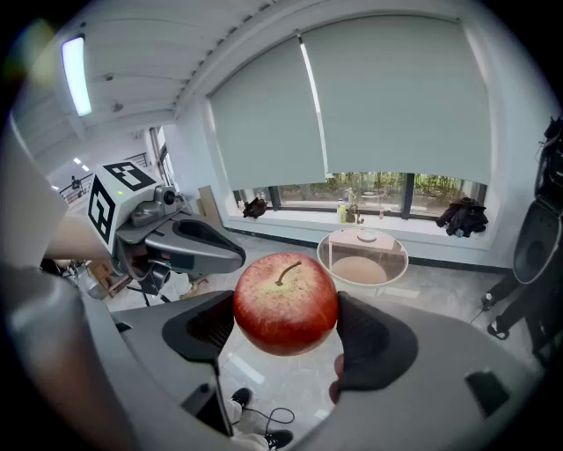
the spot at pixel (327, 198) distance from lens (m):
1.8
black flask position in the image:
No black flask in view.
true distance the spot at pixel (245, 233) to the red apple at (285, 302) (m):
2.5
